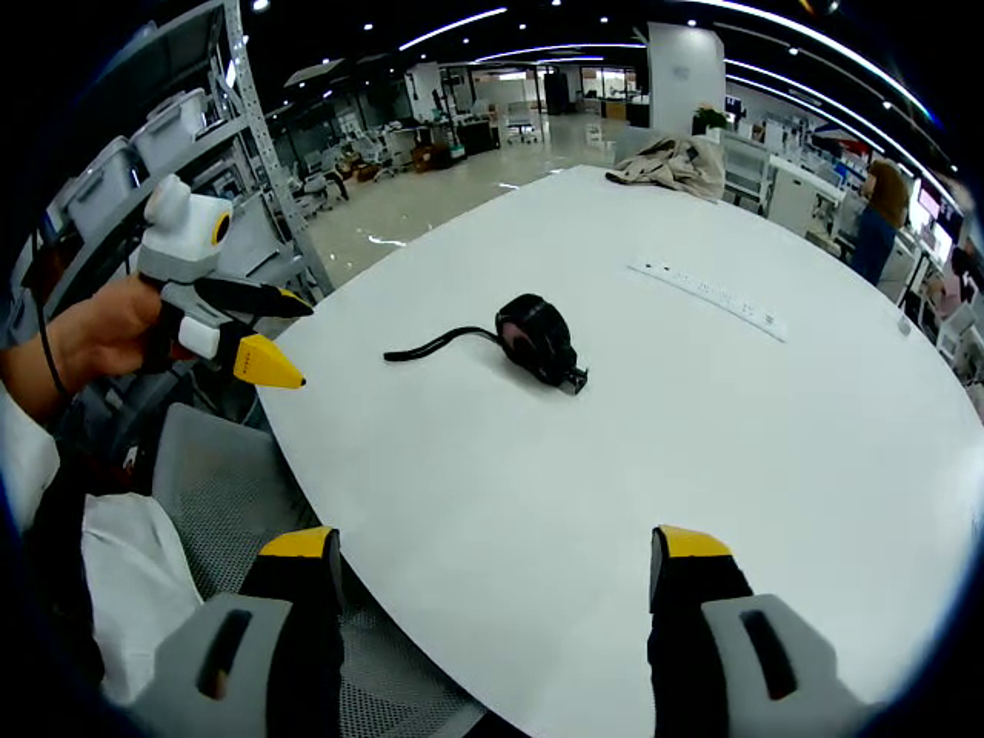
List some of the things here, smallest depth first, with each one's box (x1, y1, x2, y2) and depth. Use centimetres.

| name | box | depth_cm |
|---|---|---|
| black tape measure | [383, 294, 587, 394] | 32.1 |
| white ruler | [629, 261, 787, 343] | 38.4 |
| beige cloth | [606, 137, 724, 200] | 76.8 |
| cardboard box | [412, 146, 434, 174] | 386.4 |

